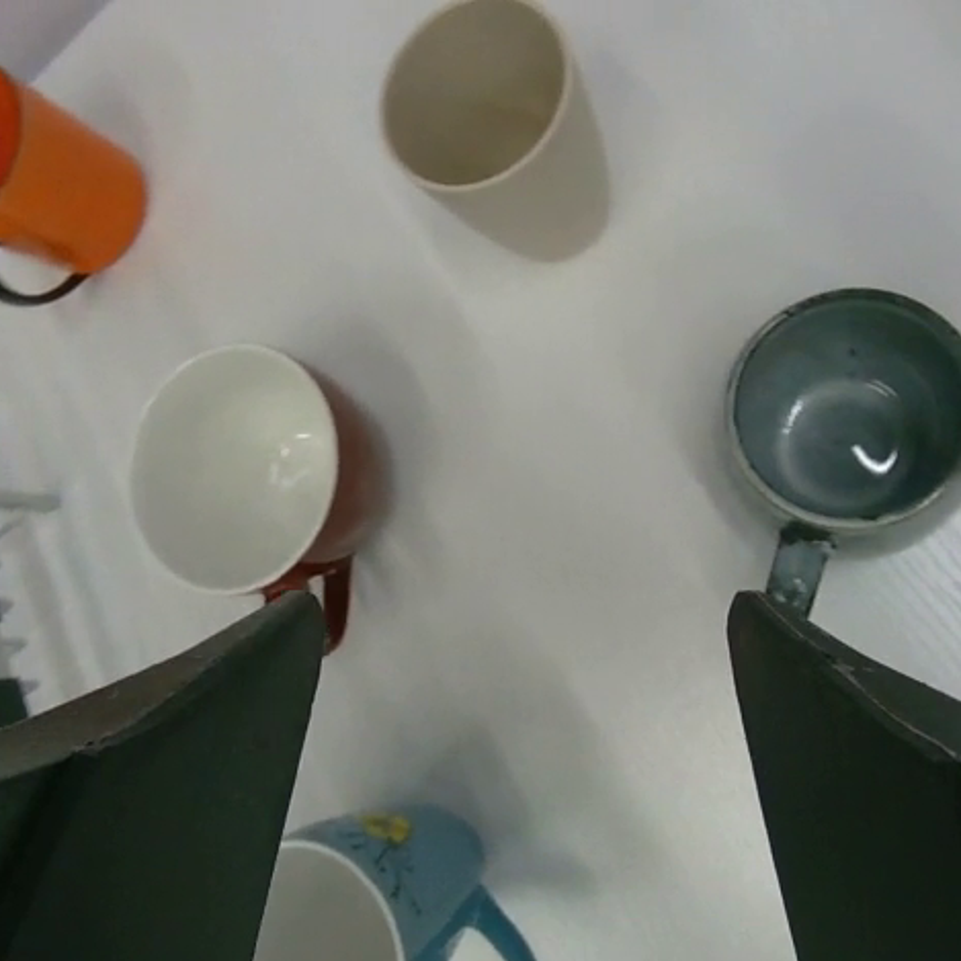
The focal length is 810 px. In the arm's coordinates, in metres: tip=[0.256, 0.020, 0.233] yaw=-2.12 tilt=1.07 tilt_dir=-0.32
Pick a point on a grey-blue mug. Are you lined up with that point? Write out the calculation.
Grey-blue mug: at (855, 398)
Going straight down, the gripper lands at: (717, 619)
Gap right in the picture ≈ 0.061 m
Gap up in the picture ≈ 0.091 m
Picture right, in the arm's axes = (cos(yaw), sin(yaw)) = (cos(-2.12), sin(-2.12)) = (-0.522, -0.853)
Picture up, in the arm's axes = (-sin(yaw), cos(yaw)) = (0.853, -0.522)
Move = gap right × picture right + gap up × picture up = 0.061 × (-0.522, -0.853) + 0.091 × (0.853, -0.522) = (0.046, -0.100) m
New position = tip + move = (0.256, 0.020) + (0.046, -0.100) = (0.302, -0.080) m
Distance to move = √(0.046² + (-0.100)²) = 0.110 m
Lined up (within 0.02 m)? 0.110 ≥ 0.02, so no
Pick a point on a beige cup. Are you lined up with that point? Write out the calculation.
Beige cup: at (490, 128)
Going straight down, the gripper lands at: (717, 619)
Gap right in the picture ≈ -0.082 m
Gap up in the picture ≈ 0.212 m
Picture right, in the arm's axes = (cos(yaw), sin(yaw)) = (cos(-2.12), sin(-2.12)) = (-0.522, -0.853)
Picture up, in the arm's axes = (-sin(yaw), cos(yaw)) = (0.853, -0.522)
Move = gap right × picture right + gap up × picture up = -0.082 × (-0.522, -0.853) + 0.212 × (0.853, -0.522) = (0.224, -0.041) m
New position = tip + move = (0.256, 0.020) + (0.224, -0.041) = (0.480, -0.021) m
Distance to move = √(0.224² + (-0.041)²) = 0.228 m
Lined up (within 0.02 m)? 0.228 ≥ 0.02, so no
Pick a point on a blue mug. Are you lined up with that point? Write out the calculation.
Blue mug: at (375, 892)
Going straight down, the gripper lands at: (717, 619)
Gap right in the picture ≈ -0.103 m
Gap up in the picture ≈ -0.096 m
Picture right, in the arm's axes = (cos(yaw), sin(yaw)) = (cos(-2.12), sin(-2.12)) = (-0.522, -0.853)
Picture up, in the arm's axes = (-sin(yaw), cos(yaw)) = (0.853, -0.522)
Move = gap right × picture right + gap up × picture up = -0.103 × (-0.522, -0.853) + (-0.096) × (0.853, -0.522) = (-0.028, 0.138) m
New position = tip + move = (0.256, 0.020) + (-0.028, 0.138) = (0.228, 0.158) m
Distance to move = √((-0.028)² + 0.138²) = 0.141 m
Lined up (within 0.02 m)? 0.141 ≥ 0.02, so no
